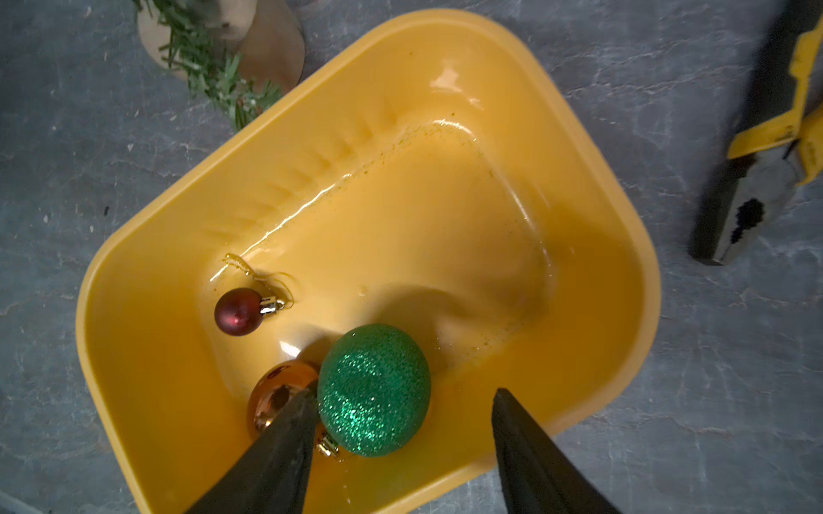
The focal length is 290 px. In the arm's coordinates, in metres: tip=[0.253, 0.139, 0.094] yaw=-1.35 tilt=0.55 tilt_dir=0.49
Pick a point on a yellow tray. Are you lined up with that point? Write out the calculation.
Yellow tray: at (421, 186)
Spot straight below the gripper: (422, 367)
Error right in the picture: about -0.004 m
Error up in the picture: about 0.093 m
Picture right, in the arm's axes = (cos(yaw), sin(yaw)) = (cos(-1.35), sin(-1.35)) = (0.219, -0.976)
Picture up, in the arm's axes = (-sin(yaw), cos(yaw)) = (0.976, 0.219)
Move = error right * picture right + error up * picture up = -0.004 * (0.219, -0.976) + 0.093 * (0.976, 0.219) = (0.090, 0.024) m
New position = tip + move = (0.253, 0.139) + (0.090, 0.024) = (0.343, 0.163) m
Distance to move = sqrt(0.090^2 + 0.024^2) = 0.093 m
Lined up (within 0.02 m)? 0.093 >= 0.02, so no
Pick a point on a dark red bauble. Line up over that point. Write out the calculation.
Dark red bauble: at (238, 316)
Spot straight below the gripper: (422, 367)
Error right in the picture: about -0.114 m
Error up in the picture: about 0.017 m
Picture right, in the arm's axes = (cos(yaw), sin(yaw)) = (cos(-1.35), sin(-1.35)) = (0.219, -0.976)
Picture up, in the arm's axes = (-sin(yaw), cos(yaw)) = (0.976, 0.219)
Move = error right * picture right + error up * picture up = -0.114 * (0.219, -0.976) + 0.017 * (0.976, 0.219) = (-0.008, 0.115) m
New position = tip + move = (0.253, 0.139) + (-0.008, 0.115) = (0.245, 0.254) m
Distance to move = sqrt((-0.008)^2 + 0.115^2) = 0.115 m
Lined up before the move (within 0.02 m)? 0.115 >= 0.02, so no
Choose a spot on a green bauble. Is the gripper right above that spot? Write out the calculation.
Green bauble: at (375, 379)
Spot straight below the gripper: (422, 367)
Error right in the picture: about -0.020 m
Error up in the picture: about -0.003 m
Picture right, in the arm's axes = (cos(yaw), sin(yaw)) = (cos(-1.35), sin(-1.35)) = (0.219, -0.976)
Picture up, in the arm's axes = (-sin(yaw), cos(yaw)) = (0.976, 0.219)
Move = error right * picture right + error up * picture up = -0.020 * (0.219, -0.976) + (-0.003) * (0.976, 0.219) = (-0.007, 0.019) m
New position = tip + move = (0.253, 0.139) + (-0.007, 0.019) = (0.246, 0.158) m
Distance to move = sqrt((-0.007)^2 + 0.019^2) = 0.02025 m
Lined up (within 0.02 m)? 0.02025 >= 0.02, so no
